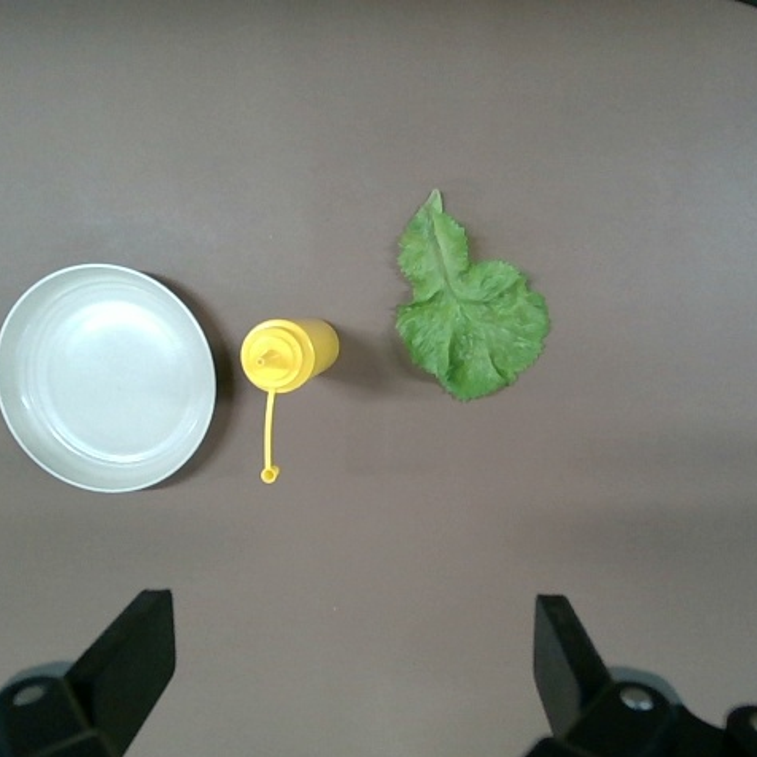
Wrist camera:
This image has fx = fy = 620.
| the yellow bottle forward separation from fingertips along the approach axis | 9.0 in |
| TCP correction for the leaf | 2.9 in to the right / 2.6 in up |
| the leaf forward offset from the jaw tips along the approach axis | 14.1 in |
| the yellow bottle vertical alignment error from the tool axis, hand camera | 2.1 in up |
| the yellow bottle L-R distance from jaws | 2.3 in to the left |
